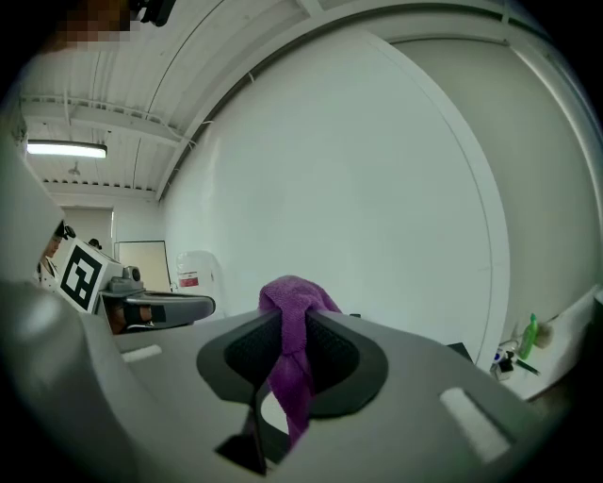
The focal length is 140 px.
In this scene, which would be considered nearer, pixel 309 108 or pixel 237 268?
pixel 309 108

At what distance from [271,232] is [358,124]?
65.6cm

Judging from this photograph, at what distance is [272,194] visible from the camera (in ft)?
2.39

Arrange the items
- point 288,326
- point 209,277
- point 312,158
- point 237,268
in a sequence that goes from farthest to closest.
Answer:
point 209,277 → point 237,268 → point 312,158 → point 288,326

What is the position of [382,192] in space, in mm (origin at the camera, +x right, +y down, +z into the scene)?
(296, -171, 471)

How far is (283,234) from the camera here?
0.70m

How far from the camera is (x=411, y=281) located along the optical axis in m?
0.42

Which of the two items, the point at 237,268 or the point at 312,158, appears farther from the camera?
the point at 237,268

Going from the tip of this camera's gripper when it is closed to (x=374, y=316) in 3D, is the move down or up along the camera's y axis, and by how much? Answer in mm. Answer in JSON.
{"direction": "down", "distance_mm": 250}

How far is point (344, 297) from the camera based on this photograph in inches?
21.46

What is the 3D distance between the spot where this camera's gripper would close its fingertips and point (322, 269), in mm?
501

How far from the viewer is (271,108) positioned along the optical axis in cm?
74.3

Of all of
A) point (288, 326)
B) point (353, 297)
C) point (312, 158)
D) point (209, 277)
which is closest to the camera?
point (288, 326)

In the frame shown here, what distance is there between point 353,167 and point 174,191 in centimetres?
278.3

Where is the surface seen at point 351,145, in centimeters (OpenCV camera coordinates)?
(21.0, -39.1, 51.6)

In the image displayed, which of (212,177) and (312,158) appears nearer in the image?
(312,158)

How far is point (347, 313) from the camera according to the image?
53.8cm

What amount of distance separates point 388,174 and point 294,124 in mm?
570

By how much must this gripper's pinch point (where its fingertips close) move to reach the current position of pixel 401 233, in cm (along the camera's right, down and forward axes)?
(36.0, -7.3, 33.5)

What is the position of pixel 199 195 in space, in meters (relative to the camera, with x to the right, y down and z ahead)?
(-1.060, -0.450, 1.257)

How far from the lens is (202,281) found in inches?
37.88

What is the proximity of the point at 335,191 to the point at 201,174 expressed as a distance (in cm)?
147.5

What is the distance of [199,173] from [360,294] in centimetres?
182.6

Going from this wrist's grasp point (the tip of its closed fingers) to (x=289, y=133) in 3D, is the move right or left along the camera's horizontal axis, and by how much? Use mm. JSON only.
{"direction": "left", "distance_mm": 58}

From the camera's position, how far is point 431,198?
386mm

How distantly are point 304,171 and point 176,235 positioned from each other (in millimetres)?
2217

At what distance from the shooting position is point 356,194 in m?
0.52
